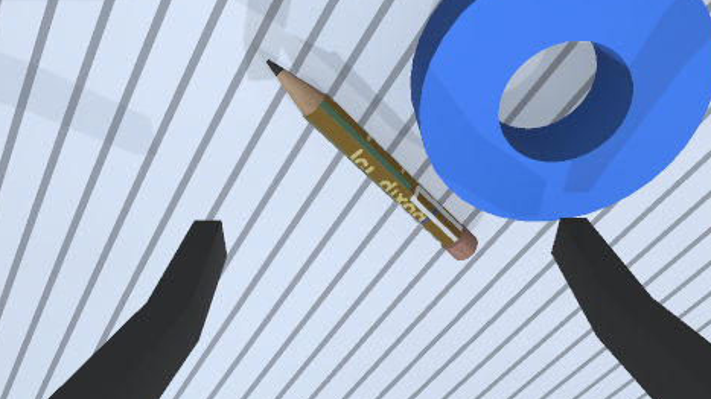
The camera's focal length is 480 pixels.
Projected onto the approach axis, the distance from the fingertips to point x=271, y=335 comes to 1 inch.
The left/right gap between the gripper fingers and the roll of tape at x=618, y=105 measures 2 inches right.
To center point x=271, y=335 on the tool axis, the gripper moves 2 inches left and 3 inches down.
